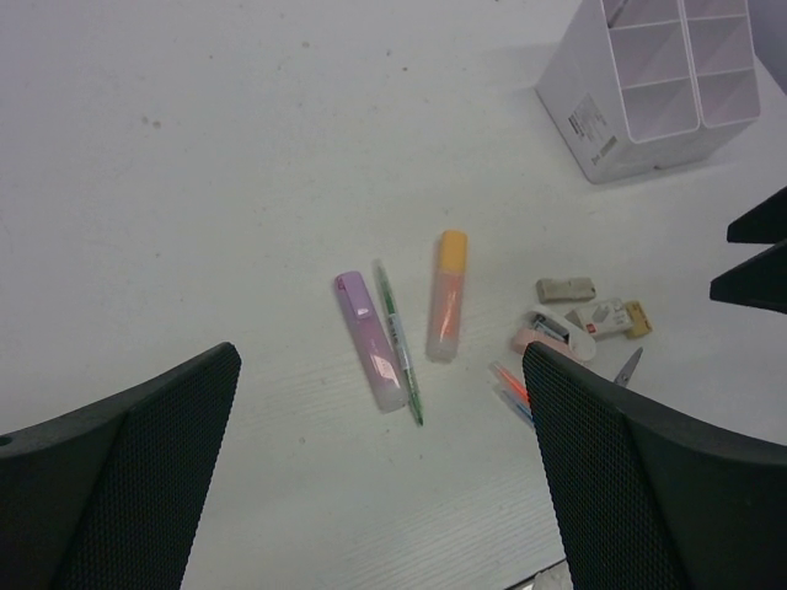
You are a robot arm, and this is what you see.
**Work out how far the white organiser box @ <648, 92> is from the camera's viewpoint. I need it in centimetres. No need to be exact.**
47 cm

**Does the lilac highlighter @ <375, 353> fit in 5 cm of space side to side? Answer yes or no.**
yes

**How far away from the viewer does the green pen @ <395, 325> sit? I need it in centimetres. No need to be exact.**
40 cm

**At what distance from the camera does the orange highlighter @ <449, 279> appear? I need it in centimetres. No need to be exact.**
41 cm

